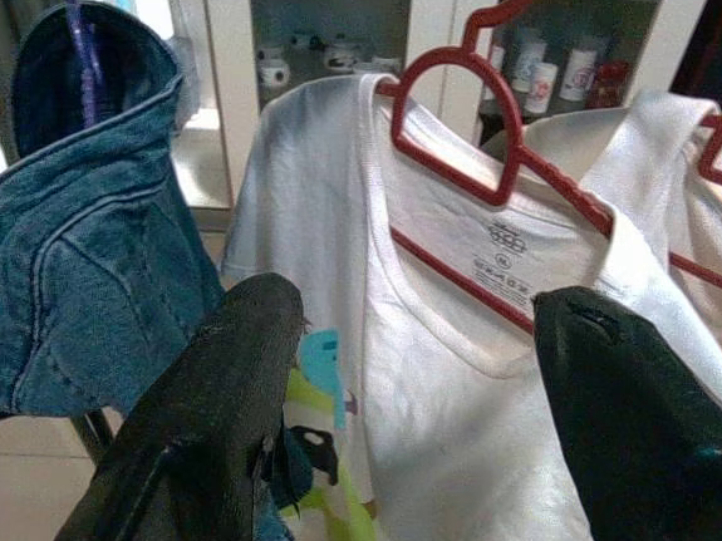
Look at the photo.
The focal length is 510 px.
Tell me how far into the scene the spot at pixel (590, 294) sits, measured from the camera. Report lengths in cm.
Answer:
about 8.9 centimeters
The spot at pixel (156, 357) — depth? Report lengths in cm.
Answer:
about 23.6 centimeters
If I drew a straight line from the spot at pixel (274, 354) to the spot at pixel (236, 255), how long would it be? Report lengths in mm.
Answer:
about 383 millimeters
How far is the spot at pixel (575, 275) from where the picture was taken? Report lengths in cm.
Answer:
about 24.0 centimeters
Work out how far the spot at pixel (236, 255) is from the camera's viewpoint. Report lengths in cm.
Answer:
about 45.0 centimeters
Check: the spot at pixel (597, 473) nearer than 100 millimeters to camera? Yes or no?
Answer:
yes
